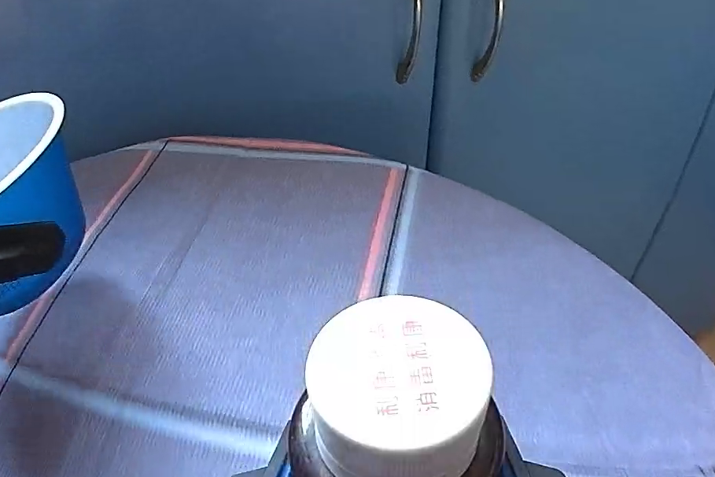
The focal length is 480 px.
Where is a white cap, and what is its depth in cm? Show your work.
Pixel: (396, 374)
Edge pixels: (305, 375), (483, 420)
Size in the image = sqrt((483 - 305)**2 + (420 - 375)**2) = 184 px
Physical size ~ 2.8 cm
Distance from the camera = focal length * physical size / size in the image = 480 * 2.8 / 184 = 7.3 cm
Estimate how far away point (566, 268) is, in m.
0.207
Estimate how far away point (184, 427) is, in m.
0.151
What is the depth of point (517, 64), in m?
0.358
